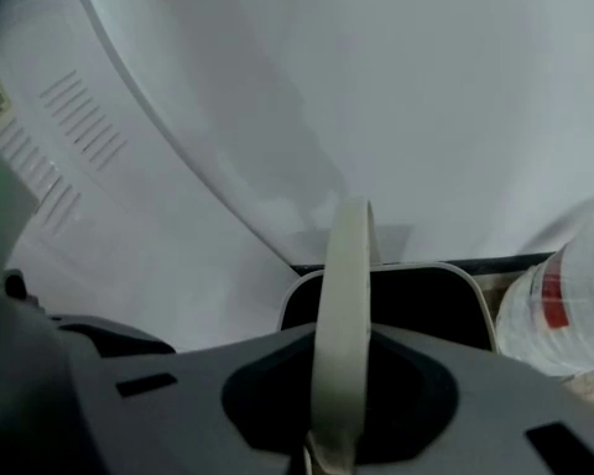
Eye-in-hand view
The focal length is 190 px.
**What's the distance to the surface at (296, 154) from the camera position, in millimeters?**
224 mm

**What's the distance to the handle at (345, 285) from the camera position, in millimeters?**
89 mm

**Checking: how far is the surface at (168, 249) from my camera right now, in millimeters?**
248 mm

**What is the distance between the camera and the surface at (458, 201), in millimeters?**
204 mm

